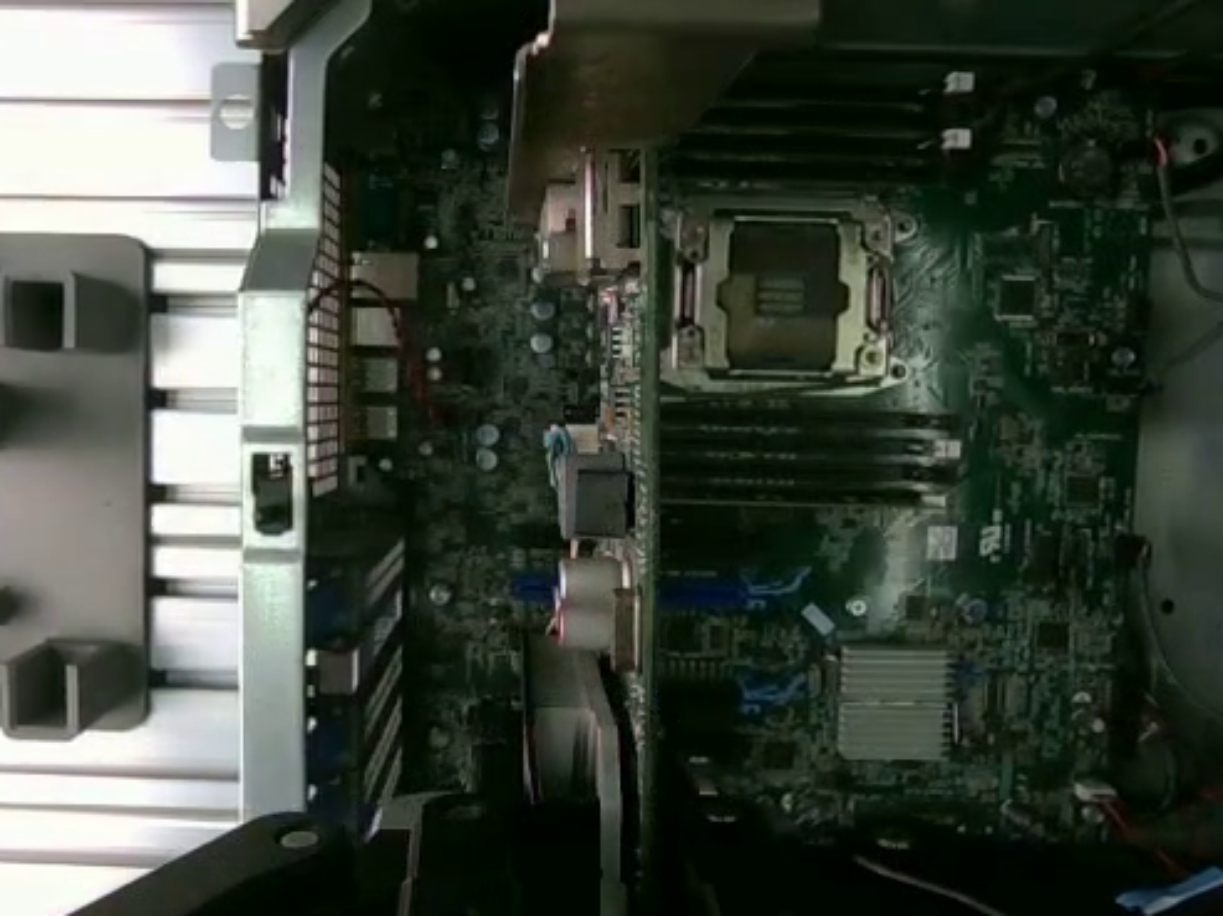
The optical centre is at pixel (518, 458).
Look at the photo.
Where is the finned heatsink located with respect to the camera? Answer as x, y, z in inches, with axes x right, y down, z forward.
(5.8, 3.8, 15.1)

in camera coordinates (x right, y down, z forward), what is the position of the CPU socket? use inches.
(4.3, -2.5, 14.8)

